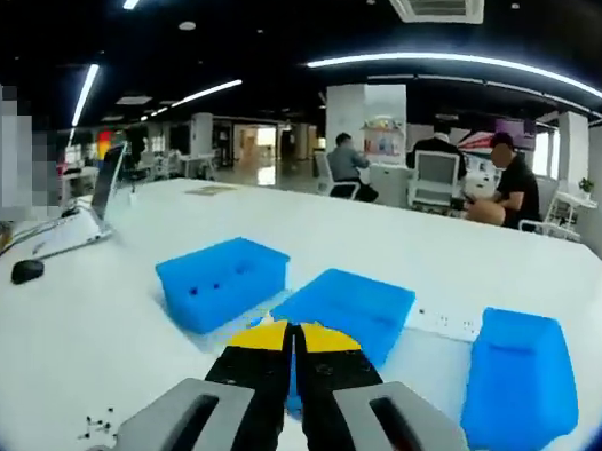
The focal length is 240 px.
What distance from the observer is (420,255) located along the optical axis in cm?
47.0

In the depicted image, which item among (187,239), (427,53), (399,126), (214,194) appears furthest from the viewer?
(399,126)

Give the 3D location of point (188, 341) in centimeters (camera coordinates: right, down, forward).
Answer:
(-13.0, 14.0, 24.0)

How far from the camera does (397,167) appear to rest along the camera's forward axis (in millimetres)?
2794

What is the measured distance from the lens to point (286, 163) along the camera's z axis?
441.3 cm

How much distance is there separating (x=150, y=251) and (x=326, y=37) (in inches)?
135.14

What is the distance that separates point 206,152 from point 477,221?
4.687 m

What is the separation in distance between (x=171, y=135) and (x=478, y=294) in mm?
5560

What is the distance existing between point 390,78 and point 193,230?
16.352 ft

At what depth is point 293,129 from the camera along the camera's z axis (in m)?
4.330

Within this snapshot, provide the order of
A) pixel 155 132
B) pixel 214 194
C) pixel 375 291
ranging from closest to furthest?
pixel 375 291, pixel 214 194, pixel 155 132

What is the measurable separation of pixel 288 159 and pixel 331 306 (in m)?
4.353

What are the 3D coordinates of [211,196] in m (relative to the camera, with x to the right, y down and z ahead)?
(-0.392, -0.125, 1.003)

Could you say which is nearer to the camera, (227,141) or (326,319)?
(326,319)

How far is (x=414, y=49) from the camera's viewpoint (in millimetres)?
2520

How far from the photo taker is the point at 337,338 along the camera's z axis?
0.306 feet

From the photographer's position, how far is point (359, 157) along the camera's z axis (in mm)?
2791

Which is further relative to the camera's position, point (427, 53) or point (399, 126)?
point (399, 126)

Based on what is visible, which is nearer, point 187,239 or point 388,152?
point 187,239

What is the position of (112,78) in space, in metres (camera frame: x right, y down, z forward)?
(-3.574, -2.728, 2.890)

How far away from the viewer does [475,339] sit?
223 millimetres

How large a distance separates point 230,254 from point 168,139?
5271 millimetres

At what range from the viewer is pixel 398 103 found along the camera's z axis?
10.793ft
